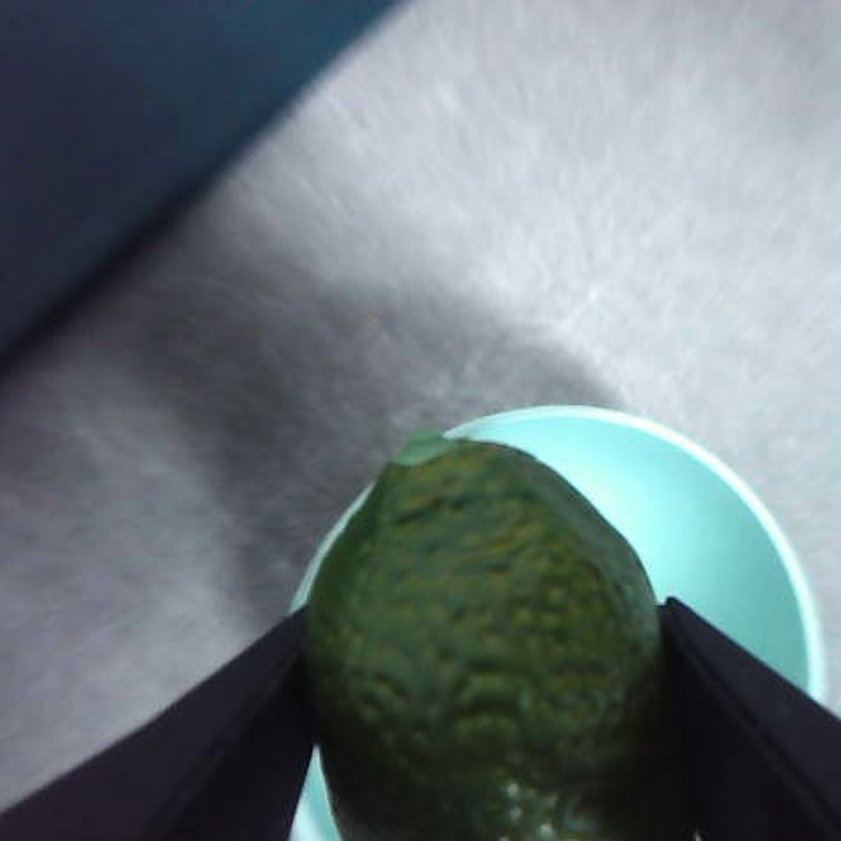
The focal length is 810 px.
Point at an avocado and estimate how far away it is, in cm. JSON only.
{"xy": [488, 677], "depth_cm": 9.0}
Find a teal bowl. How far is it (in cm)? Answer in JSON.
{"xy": [709, 545], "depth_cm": 20.3}
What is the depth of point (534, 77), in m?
0.242
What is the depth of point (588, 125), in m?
0.245
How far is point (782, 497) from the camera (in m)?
0.250
